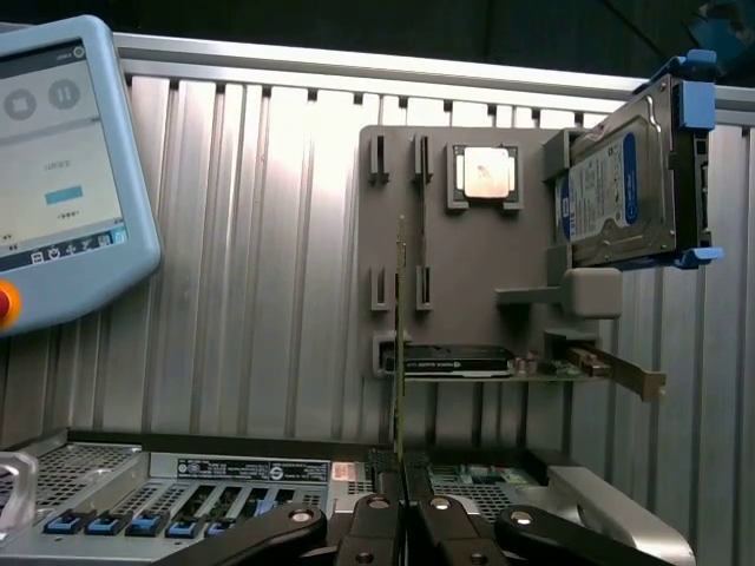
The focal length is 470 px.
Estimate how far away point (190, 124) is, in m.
0.396
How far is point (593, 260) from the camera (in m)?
0.338
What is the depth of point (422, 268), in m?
0.379
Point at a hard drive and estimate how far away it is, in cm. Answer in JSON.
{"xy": [632, 191], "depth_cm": 28.9}
